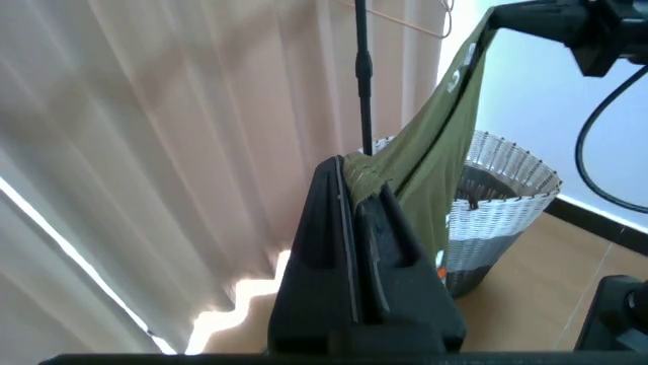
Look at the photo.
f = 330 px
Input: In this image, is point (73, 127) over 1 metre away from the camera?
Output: No
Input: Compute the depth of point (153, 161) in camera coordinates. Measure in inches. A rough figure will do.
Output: Maybe 29 inches.
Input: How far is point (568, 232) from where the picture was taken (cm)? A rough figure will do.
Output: Roughly 121 centimetres.
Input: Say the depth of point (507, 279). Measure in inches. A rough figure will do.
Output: Maybe 43 inches.
